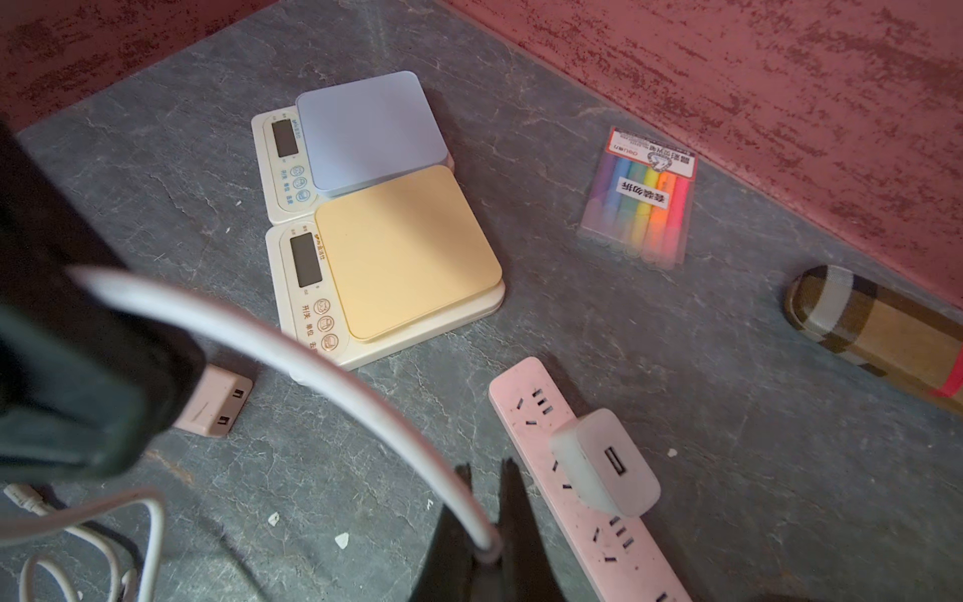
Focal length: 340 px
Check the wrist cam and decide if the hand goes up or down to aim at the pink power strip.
down
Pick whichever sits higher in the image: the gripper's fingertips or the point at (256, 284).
the point at (256, 284)
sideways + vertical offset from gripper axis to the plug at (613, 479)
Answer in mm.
right 67; down 63
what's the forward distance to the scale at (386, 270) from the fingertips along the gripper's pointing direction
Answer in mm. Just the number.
182
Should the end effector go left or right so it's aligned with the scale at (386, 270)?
left
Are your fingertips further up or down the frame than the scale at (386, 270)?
down
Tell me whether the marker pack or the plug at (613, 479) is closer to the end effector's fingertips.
plug
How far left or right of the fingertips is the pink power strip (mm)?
right 86
